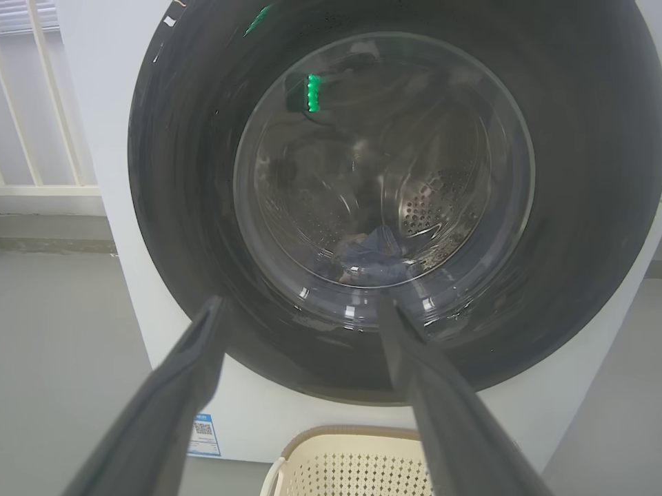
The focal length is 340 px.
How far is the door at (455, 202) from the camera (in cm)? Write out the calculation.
Real span ≈ 45.9 cm
Opposite edges: (134, 202), (658, 202)
Span in pixels = 658 − 134 = 524 px
Depth = focal length × real span ÷ span in pixels = 340 × 45.9 ÷ 524 = 29.8 cm
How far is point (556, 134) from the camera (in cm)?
28.8
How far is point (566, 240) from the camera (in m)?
0.322
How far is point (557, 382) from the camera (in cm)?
41.1
